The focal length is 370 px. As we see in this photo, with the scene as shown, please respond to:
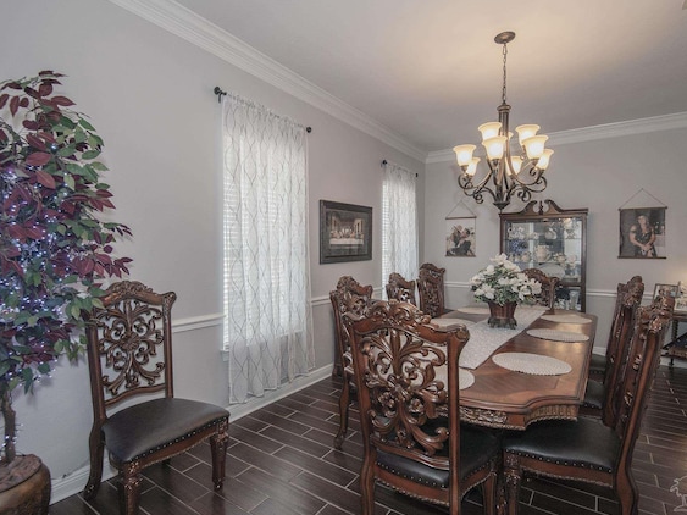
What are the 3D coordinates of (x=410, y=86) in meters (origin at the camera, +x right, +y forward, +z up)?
(0.65, 3.54, 1.65)

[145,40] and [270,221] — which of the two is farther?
[270,221]

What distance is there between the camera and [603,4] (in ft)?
7.53

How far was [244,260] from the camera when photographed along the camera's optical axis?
2.94 metres

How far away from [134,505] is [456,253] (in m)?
5.05

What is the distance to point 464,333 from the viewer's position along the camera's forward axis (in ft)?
4.19

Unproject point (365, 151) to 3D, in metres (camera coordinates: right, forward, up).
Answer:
(0.27, 4.54, 1.30)

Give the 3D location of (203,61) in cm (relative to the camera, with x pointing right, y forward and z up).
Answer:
(-103, 272, 143)

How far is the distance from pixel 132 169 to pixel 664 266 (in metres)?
5.57

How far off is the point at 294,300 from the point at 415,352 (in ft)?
7.13

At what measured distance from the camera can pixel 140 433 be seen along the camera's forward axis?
5.86ft

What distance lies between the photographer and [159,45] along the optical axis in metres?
2.46

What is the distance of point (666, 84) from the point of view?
3.43 metres

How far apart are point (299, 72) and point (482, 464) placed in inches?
128

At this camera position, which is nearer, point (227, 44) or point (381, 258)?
point (227, 44)

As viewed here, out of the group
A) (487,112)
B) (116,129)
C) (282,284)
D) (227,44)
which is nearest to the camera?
(116,129)

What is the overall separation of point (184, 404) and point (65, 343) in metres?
0.82

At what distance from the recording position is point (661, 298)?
1.73m

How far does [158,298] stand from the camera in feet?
7.37

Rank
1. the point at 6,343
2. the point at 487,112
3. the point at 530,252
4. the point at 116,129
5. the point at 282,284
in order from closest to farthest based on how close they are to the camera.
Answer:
the point at 6,343 → the point at 116,129 → the point at 282,284 → the point at 487,112 → the point at 530,252

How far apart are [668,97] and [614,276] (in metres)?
2.09

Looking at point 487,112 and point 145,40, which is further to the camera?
point 487,112

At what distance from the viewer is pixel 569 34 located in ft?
8.63
